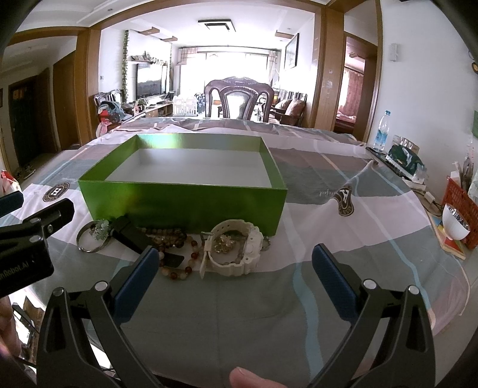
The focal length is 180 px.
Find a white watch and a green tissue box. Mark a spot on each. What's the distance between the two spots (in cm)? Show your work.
White watch: at (253, 245), depth ≈ 18.4 cm
Green tissue box: at (171, 185), depth ≈ 19.5 cm
Difference in the image plane ≈ 10.9 cm
Depth difference = 19.5 − 18.4 = 1.1 cm
Straight-line distance = √(difference in the image plane² + depth difference²) = √(10.9² + 1.1²) = 11.0 cm
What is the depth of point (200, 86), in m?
5.148
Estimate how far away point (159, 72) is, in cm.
397.3
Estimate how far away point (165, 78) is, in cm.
444.8
